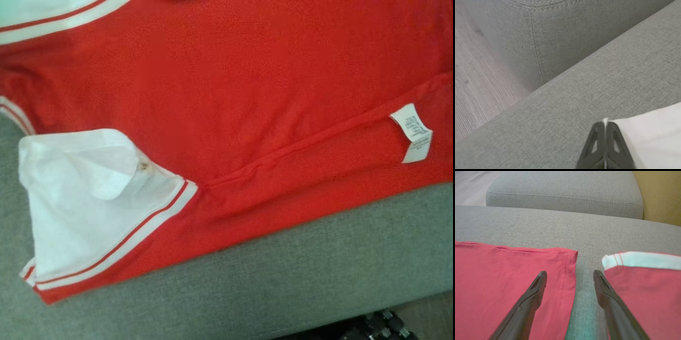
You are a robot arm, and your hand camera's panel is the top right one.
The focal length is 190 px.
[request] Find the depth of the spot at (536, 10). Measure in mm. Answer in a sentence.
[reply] The spot at (536, 10) is at a depth of 267 mm.
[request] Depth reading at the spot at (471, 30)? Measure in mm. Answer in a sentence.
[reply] The camera is separated from the spot at (471, 30) by 734 mm.
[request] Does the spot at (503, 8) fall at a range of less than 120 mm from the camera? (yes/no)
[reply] No
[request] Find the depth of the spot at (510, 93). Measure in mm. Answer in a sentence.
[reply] The spot at (510, 93) is at a depth of 588 mm.
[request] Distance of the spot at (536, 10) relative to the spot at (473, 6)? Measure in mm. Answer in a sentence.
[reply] The vector from the spot at (473, 6) to the spot at (536, 10) has a length of 148 mm.
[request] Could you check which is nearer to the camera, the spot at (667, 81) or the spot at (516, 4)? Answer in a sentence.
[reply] Of the two, the spot at (667, 81) and the spot at (516, 4), the one nearest the camera is the spot at (667, 81).
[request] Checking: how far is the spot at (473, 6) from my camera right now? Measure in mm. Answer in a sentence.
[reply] Seen from the camera, the spot at (473, 6) lies at a depth of 358 mm.
